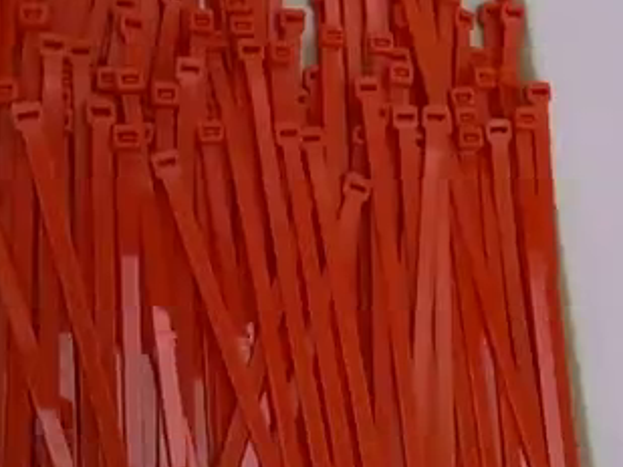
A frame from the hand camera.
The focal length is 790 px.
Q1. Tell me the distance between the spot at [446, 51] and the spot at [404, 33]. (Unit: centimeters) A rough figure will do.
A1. 2 centimeters

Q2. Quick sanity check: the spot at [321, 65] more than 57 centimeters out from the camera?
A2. no

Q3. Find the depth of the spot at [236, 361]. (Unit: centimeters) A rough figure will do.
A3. 24 centimeters

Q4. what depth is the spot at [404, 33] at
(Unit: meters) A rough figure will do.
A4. 0.30 meters

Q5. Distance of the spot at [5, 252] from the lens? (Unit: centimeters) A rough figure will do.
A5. 23 centimeters

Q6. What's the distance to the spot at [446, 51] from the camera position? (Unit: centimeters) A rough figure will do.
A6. 31 centimeters

